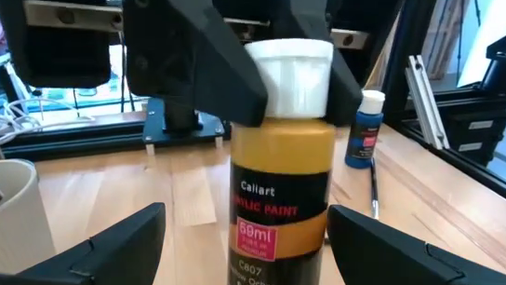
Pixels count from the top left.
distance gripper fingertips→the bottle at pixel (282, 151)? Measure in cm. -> 3.1
